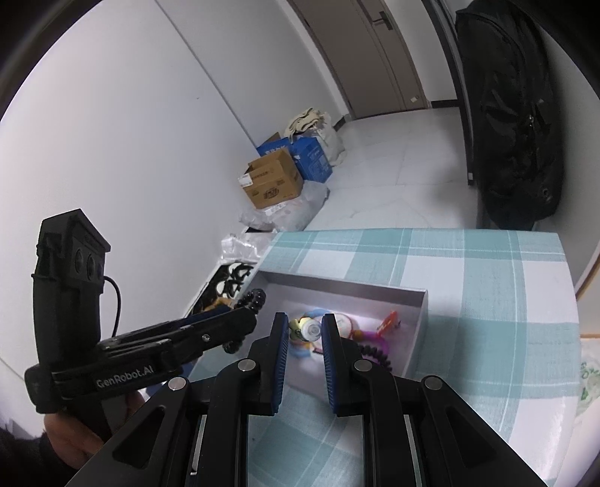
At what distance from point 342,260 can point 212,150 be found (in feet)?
3.518

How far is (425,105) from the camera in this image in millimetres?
1668

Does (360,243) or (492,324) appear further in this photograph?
(360,243)

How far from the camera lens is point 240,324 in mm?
143

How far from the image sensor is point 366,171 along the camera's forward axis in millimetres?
1289

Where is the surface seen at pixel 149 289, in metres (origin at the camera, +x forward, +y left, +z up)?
(0.851, 0.689, -0.132)

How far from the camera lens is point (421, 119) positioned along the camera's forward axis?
5.087 feet

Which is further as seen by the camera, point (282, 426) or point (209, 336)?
point (282, 426)

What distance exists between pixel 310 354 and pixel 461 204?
3.061ft

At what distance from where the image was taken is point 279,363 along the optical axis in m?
0.082

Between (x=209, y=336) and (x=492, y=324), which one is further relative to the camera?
(x=492, y=324)

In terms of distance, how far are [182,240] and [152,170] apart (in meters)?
0.361

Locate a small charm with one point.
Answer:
[306, 330]

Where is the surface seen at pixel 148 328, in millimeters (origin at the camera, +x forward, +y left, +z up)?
(159, 135, -59)

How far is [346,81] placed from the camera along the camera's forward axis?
1835 millimetres

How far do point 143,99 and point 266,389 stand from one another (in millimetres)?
1229

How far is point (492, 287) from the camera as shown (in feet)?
0.577

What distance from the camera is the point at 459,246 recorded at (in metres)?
0.228
